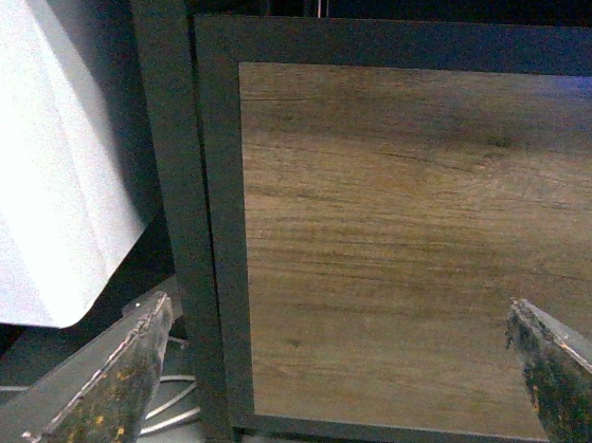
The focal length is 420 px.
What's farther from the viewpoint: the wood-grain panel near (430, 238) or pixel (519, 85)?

the wood-grain panel near (430, 238)

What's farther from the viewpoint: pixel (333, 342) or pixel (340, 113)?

pixel (333, 342)

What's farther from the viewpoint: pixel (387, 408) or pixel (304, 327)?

pixel (387, 408)

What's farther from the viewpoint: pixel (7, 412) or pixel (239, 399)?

pixel (239, 399)

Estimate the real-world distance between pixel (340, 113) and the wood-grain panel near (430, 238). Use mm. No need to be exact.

around 124 millimetres

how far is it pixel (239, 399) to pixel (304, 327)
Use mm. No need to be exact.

around 140 millimetres

